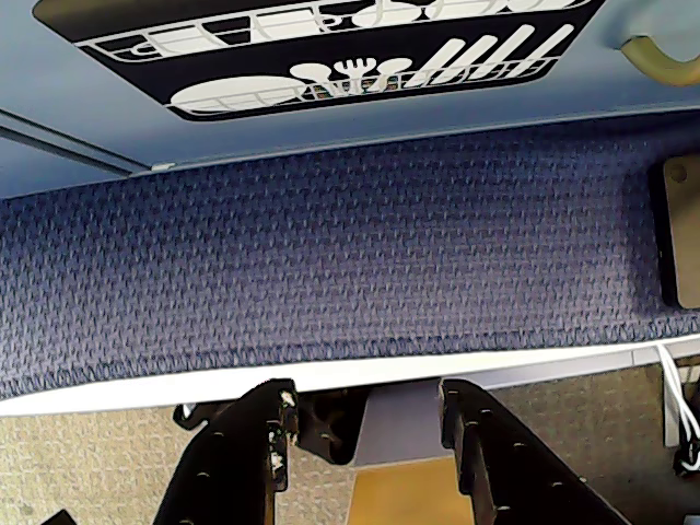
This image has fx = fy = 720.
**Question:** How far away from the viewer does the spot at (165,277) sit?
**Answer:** 285 millimetres.

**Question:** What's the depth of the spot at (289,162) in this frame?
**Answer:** 282 millimetres.

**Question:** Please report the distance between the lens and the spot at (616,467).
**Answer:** 868 millimetres.

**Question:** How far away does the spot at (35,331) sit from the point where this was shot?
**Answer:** 289 millimetres.

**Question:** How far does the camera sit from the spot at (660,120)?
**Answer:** 281 millimetres.

